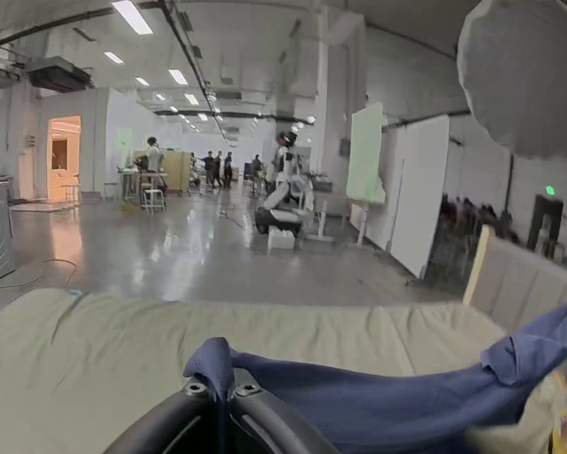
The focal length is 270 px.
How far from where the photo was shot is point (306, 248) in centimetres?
361.2

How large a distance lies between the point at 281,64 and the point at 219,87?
1.872m

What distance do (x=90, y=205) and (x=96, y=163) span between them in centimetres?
124.4

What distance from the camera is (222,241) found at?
3.533 m

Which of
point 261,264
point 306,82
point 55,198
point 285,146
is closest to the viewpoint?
point 261,264

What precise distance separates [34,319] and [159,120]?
7099 millimetres

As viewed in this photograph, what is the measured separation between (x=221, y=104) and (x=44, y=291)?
720.4 cm

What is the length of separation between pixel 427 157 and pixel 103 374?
3291 mm

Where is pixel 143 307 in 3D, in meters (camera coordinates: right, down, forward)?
(-0.453, 0.264, 0.784)

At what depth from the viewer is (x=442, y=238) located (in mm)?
3563

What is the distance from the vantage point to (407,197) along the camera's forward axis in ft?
10.714

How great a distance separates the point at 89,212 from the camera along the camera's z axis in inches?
169.55

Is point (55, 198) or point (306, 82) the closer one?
point (55, 198)

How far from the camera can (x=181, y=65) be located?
6.064m

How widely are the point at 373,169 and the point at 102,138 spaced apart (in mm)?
5939

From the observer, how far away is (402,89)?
6.228 metres

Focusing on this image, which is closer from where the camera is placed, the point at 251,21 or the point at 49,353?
the point at 49,353

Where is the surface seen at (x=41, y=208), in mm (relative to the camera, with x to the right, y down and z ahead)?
(-5061, -536, 4238)

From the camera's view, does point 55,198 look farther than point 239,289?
Yes

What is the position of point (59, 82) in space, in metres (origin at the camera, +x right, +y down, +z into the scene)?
(-4.983, -3.674, 4.385)

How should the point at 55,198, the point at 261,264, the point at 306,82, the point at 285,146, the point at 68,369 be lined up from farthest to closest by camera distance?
the point at 306,82
the point at 55,198
the point at 285,146
the point at 261,264
the point at 68,369

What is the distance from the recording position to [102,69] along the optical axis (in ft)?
17.438

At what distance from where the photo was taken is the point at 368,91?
5997 mm
